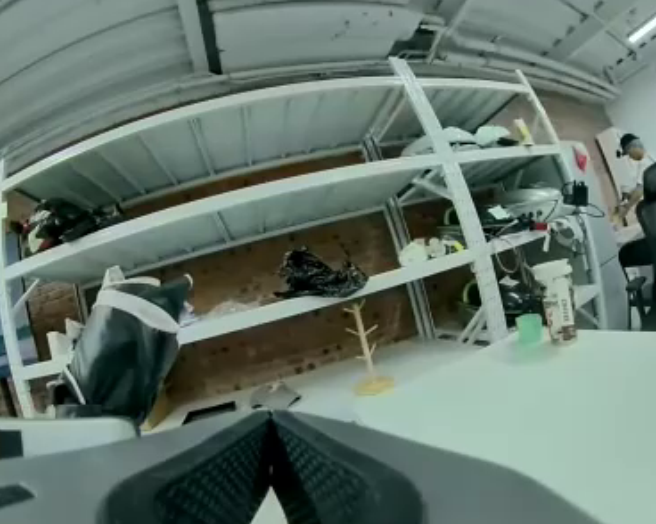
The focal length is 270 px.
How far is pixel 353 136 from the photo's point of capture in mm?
1632

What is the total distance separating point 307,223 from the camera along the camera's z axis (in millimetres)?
1592

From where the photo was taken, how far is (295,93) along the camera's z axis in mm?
1035

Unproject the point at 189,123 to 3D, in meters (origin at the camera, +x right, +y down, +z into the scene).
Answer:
(-0.568, -0.608, 0.999)

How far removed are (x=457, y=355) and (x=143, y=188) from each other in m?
1.859

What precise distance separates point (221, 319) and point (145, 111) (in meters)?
1.720

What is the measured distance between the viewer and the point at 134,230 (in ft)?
2.579

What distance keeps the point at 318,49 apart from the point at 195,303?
1879mm

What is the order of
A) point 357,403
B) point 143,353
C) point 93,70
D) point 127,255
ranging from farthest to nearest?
point 93,70
point 127,255
point 357,403
point 143,353

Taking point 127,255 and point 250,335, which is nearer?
point 127,255

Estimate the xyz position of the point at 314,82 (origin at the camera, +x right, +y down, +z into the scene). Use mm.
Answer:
(-34, -771, 1062)

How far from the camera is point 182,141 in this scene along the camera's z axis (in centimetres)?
110.0

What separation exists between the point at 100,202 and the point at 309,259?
1.317 m

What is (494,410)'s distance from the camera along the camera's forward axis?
1.370 feet

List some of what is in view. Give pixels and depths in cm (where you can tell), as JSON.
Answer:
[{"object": "table", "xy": [639, 407]}, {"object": "umbrella", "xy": [129, 343], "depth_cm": 14.0}]

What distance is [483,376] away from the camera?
0.555 meters

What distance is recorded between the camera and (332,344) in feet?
5.127

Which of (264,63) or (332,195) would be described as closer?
(332,195)
